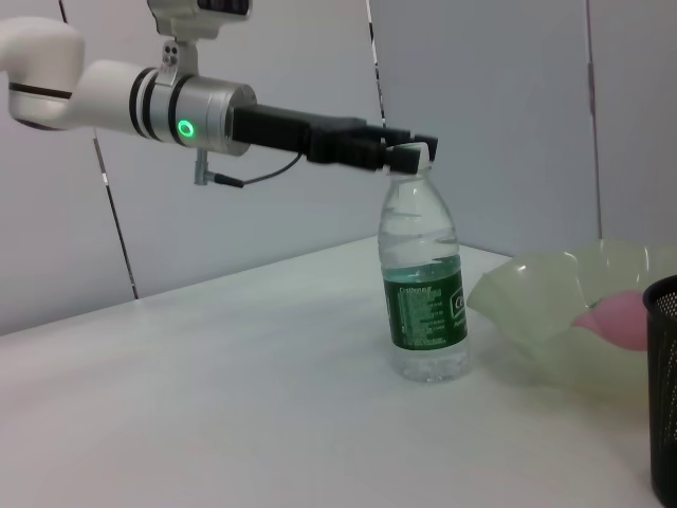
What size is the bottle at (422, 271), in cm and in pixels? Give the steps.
Actual span ≈ 15.5 cm
Edge pixels: (409, 176), (437, 380)
Span in the image = √((437 - 409)² + (380 - 176)²) = 206 px
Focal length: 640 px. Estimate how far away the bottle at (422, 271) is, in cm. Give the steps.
Depth = focal length · actual span / span in the image = 640 · 15.5 / 206 = 48.2 cm
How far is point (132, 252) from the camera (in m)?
0.841
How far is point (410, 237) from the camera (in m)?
0.452
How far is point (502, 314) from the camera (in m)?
0.497
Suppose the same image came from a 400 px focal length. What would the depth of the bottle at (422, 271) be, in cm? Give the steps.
Depth = focal length · actual span / span in the image = 400 · 15.5 / 206 = 30.1 cm
